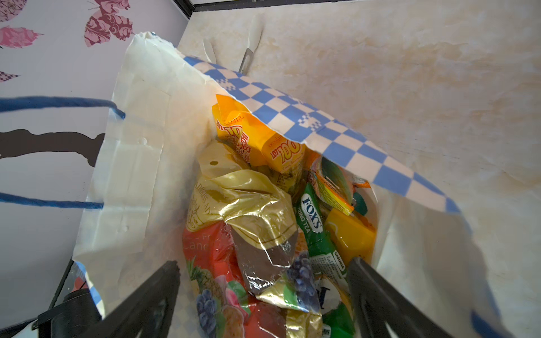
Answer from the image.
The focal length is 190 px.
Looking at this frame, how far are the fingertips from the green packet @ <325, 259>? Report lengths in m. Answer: 0.156 m
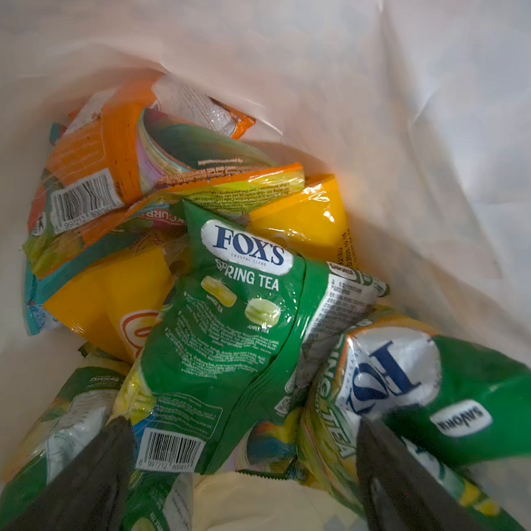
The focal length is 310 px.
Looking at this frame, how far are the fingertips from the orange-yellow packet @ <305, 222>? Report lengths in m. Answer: 0.111 m
